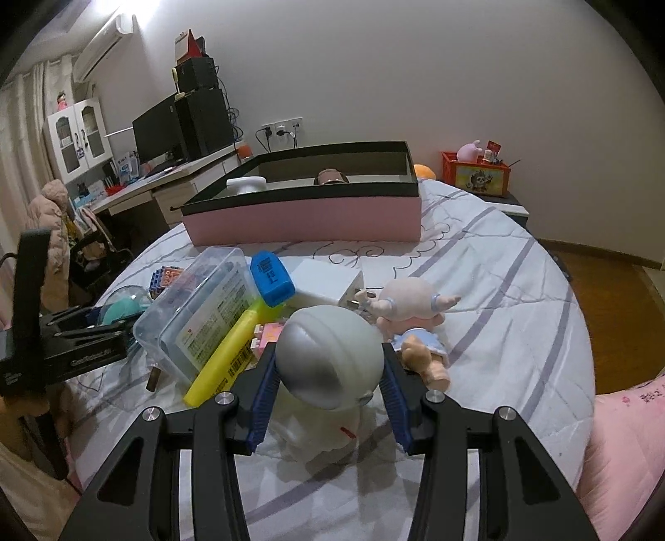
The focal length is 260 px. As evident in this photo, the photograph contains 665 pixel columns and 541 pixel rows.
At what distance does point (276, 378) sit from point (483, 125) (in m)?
1.45

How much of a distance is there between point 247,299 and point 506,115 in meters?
1.48

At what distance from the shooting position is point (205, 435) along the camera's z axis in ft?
0.18

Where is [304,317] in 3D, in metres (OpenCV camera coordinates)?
(-0.009, 0.012, 0.096)

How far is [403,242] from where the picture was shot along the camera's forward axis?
232 millimetres

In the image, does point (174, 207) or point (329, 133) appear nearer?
point (174, 207)

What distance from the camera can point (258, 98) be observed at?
1103 mm

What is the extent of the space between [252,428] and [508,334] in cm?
15.6

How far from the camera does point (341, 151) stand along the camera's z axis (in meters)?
0.40

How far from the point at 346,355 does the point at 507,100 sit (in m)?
1.50

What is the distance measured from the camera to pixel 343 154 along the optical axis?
399 millimetres

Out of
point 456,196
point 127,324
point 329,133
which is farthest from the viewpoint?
point 329,133

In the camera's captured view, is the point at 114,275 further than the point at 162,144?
Yes

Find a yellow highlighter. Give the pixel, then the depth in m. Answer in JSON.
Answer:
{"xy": [229, 354], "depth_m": 0.143}

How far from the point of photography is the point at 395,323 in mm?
135

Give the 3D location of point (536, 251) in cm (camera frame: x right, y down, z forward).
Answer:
(20.7, -3.3, 18.9)

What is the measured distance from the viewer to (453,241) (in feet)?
0.73

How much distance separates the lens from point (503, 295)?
15.9cm
